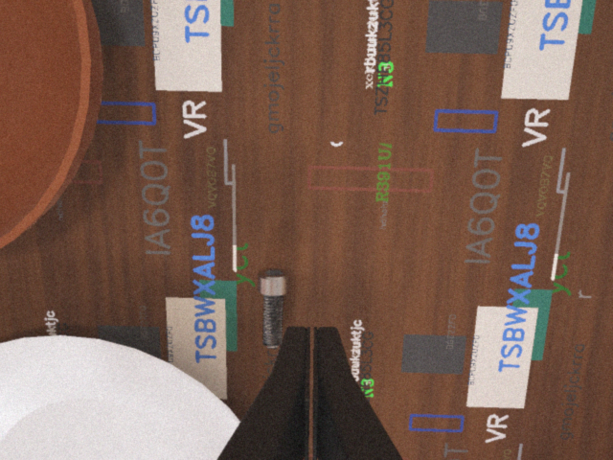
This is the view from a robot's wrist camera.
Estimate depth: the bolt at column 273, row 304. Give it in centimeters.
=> The bolt at column 273, row 304 sits about 22.3cm away.
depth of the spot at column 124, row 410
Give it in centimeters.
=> Somewhere near 24.7cm.
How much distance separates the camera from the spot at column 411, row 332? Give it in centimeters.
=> 23.8cm or so.
